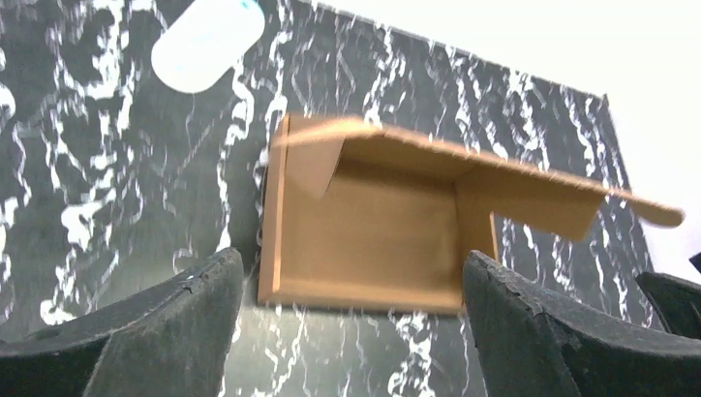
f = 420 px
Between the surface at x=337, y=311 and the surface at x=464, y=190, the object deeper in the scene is the surface at x=464, y=190.
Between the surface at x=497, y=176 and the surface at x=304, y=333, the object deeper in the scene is the surface at x=497, y=176.
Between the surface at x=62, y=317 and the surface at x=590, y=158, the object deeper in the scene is the surface at x=590, y=158.
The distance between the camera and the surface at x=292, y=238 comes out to 0.45 m.
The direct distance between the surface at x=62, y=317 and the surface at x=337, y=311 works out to 0.25 m.
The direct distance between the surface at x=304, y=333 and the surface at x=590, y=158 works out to 0.61 m.
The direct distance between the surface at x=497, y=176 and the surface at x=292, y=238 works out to 0.25 m.
